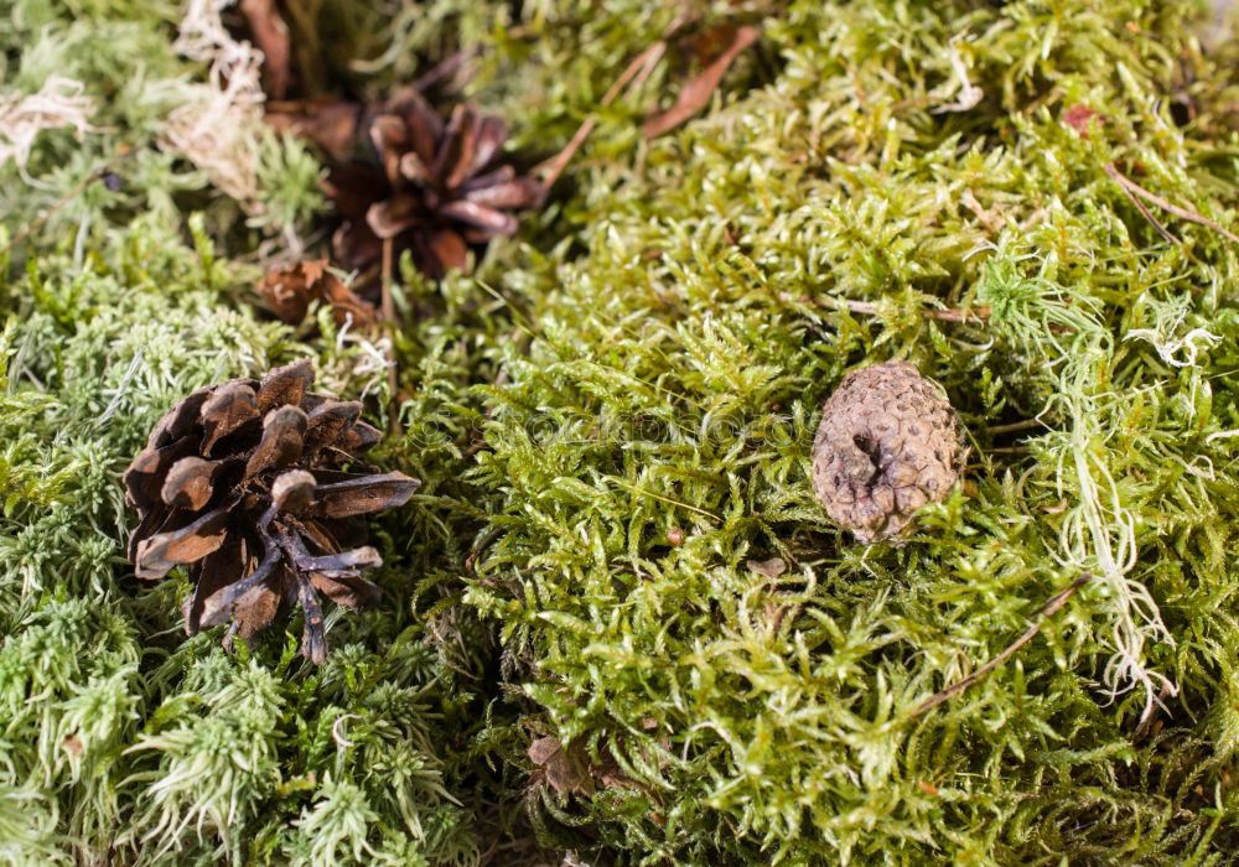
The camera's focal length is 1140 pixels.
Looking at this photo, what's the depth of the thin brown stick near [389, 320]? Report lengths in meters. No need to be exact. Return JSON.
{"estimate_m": 0.18}
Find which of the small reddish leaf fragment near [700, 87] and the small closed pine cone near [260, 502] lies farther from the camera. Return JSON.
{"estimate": "small reddish leaf fragment"}
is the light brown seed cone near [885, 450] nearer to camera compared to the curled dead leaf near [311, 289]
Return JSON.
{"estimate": true}
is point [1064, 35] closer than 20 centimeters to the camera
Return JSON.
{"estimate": true}
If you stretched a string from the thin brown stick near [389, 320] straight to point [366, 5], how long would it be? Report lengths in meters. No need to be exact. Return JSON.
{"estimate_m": 0.07}
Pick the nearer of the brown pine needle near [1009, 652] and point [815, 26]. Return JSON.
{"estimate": "brown pine needle near [1009, 652]"}
